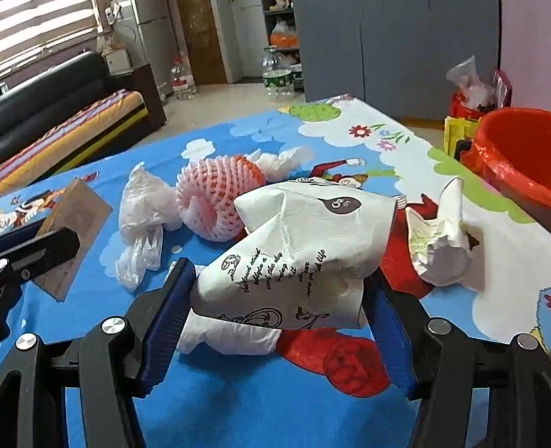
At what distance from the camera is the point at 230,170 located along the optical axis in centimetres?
29.1

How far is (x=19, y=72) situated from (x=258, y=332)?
11.037 ft

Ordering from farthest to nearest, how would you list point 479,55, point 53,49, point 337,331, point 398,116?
1. point 53,49
2. point 398,116
3. point 479,55
4. point 337,331

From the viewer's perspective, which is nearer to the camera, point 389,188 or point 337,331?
point 337,331

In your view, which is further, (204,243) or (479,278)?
(204,243)

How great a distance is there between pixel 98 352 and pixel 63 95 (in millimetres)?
2783

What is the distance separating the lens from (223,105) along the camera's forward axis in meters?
2.598

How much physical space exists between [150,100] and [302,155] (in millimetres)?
2272

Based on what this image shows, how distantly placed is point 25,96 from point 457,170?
8.946ft

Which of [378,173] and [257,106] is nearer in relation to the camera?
[378,173]

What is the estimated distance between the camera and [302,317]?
0.105 metres

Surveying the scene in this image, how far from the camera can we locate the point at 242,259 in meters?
0.106

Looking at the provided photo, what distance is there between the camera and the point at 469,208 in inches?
11.65

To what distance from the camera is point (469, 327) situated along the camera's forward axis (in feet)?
0.654

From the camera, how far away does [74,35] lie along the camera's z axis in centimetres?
241.0

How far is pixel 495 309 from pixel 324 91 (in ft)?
6.212

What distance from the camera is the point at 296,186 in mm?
119

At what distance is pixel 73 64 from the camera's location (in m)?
2.061

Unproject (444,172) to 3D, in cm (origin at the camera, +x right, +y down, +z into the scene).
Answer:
(21.1, -5.9, 35.1)

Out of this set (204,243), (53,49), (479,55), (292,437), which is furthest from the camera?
(53,49)

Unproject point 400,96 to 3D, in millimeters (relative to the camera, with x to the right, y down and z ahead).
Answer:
(745, -736, 1652)

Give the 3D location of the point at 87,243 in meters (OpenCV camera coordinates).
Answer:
(-0.109, 0.014, 0.161)

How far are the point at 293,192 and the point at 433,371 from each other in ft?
0.247
